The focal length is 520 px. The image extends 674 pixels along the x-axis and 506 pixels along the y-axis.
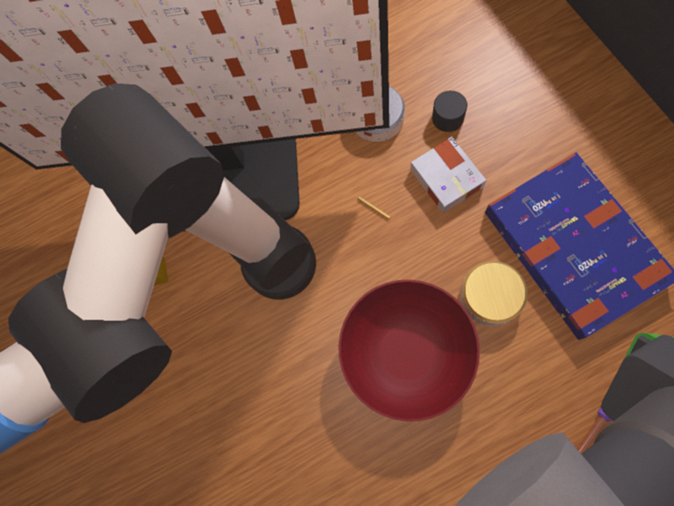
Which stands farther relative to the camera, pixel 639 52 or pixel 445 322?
pixel 639 52

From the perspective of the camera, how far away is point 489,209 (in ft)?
2.412

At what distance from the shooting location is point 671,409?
245 millimetres

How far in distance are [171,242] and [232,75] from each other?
0.321 m

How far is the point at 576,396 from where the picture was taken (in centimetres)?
68.0

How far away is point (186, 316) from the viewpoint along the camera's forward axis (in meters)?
0.765

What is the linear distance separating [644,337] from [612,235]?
1.372ft

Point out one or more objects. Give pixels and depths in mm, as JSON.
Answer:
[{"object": "box", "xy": [447, 174], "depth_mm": 754}, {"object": "bowl", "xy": [409, 350], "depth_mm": 714}, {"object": "book", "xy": [580, 245], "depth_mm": 701}, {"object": "can", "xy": [493, 293], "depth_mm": 693}]

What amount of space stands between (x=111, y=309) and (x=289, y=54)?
12.63 inches

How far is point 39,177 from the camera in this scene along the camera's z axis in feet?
2.809

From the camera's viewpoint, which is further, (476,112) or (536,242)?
(476,112)

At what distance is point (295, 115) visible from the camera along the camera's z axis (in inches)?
25.90

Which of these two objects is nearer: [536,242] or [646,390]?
[646,390]

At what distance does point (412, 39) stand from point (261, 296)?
0.484 meters

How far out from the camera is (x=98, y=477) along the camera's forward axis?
714 millimetres

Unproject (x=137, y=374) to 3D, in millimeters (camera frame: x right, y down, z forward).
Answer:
(-151, 92, 396)

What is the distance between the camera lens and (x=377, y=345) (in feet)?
2.362

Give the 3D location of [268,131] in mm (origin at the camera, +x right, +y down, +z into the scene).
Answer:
(-91, -160, 692)
